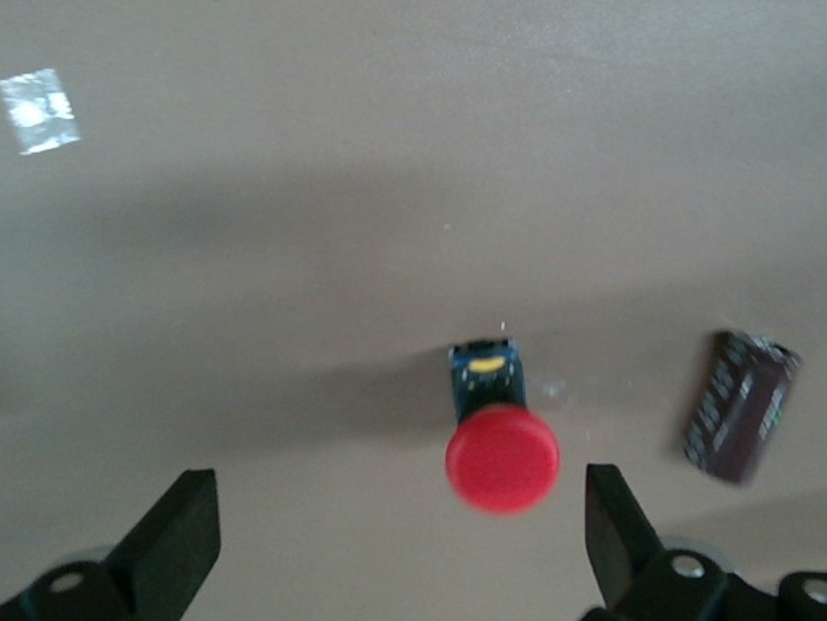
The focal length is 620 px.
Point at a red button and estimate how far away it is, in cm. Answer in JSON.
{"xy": [500, 454], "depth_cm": 21.1}
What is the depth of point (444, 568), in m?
0.30
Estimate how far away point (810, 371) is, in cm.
28.7
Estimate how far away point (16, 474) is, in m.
0.28
